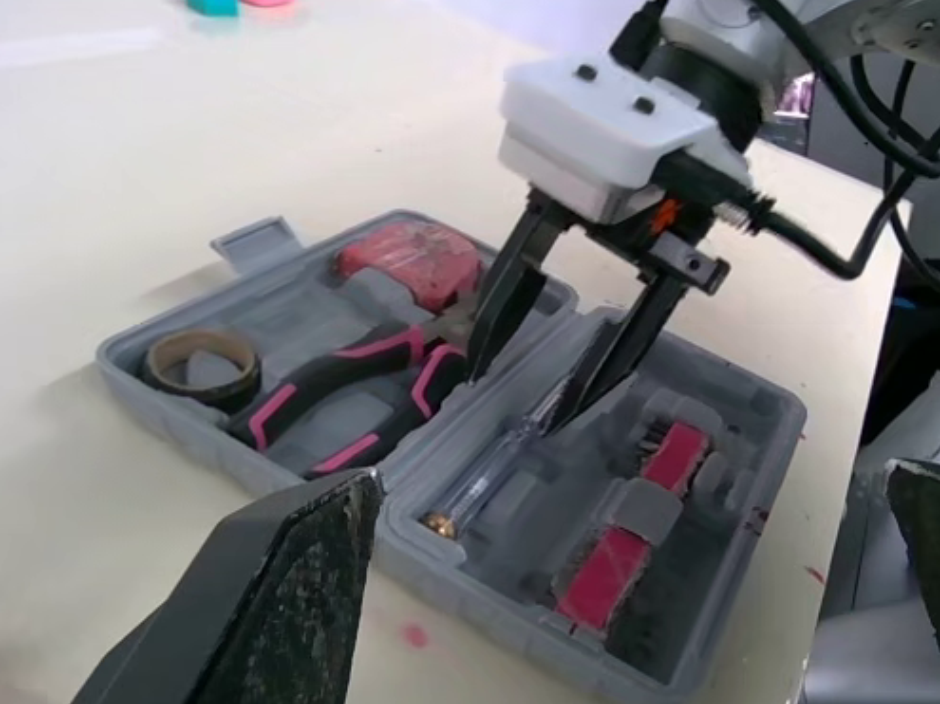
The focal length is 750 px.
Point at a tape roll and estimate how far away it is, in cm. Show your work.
Pixel: (173, 350)
Edge pixels: (151, 347), (261, 383)
Apparent size = sqrt((261 - 151)^2 + (383 - 347)^2) = 116 px
Physical size: about 4.2 cm
Distance from the camera = focal length * physical size / apparent size = 750 * 4.2 / 116 = 27.2 cm
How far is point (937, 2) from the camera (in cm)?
24.4
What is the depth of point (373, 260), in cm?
34.9
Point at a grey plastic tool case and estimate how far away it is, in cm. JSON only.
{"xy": [574, 486], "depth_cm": 28.1}
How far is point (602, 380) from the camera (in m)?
0.282
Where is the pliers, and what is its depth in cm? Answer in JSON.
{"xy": [394, 348], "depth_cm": 30.3}
